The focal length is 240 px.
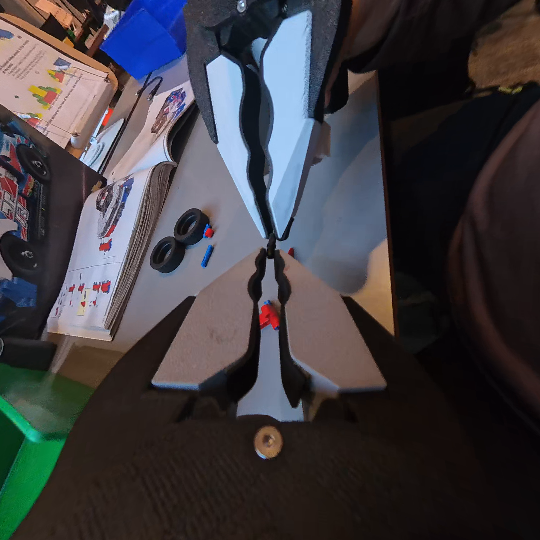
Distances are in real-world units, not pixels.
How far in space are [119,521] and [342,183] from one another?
21.9 centimetres

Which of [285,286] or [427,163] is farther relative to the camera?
[427,163]

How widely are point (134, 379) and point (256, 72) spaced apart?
17.6 centimetres

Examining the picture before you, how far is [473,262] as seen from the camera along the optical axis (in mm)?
178

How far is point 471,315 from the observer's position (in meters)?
0.18

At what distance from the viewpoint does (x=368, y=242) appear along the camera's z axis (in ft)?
0.57

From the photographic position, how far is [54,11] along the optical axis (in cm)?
408.7

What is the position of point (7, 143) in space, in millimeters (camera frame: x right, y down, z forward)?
(-395, -190, 368)

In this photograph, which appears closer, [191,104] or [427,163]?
[427,163]

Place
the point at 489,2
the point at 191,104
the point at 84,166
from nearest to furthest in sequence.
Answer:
1. the point at 489,2
2. the point at 191,104
3. the point at 84,166

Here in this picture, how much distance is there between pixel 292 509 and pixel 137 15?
2.784 feet

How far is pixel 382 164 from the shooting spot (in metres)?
0.19

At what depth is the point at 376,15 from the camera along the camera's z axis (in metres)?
0.15

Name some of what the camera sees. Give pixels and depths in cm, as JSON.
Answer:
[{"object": "bench", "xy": [208, 172], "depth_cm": 32.3}, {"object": "open instruction book", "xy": [114, 251], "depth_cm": 32.2}, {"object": "blue pin", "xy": [207, 256], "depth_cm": 24.9}, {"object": "green bin", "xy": [2, 452], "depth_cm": 27.1}]

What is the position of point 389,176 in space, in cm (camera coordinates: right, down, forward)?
(14.3, -11.2, 29.0)

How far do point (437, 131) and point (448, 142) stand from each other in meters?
0.02

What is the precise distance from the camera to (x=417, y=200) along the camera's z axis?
266mm

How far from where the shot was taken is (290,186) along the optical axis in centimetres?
13.3
